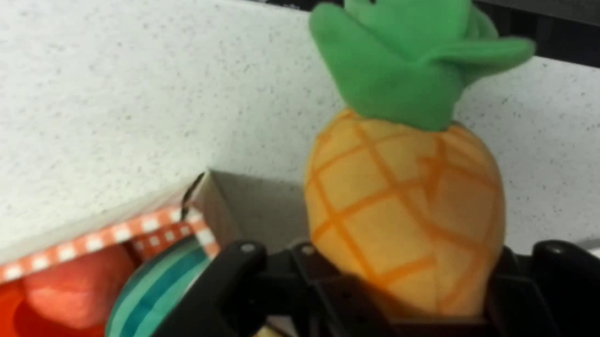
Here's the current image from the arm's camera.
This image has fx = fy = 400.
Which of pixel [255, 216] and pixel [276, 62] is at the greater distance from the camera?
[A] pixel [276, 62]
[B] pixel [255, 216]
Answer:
B
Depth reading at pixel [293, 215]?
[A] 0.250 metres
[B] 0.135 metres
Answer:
A
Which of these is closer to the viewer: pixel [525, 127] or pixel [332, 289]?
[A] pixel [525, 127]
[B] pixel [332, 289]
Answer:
B
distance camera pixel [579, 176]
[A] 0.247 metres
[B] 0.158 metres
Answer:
A
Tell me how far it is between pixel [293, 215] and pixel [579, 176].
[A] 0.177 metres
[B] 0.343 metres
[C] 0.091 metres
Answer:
A
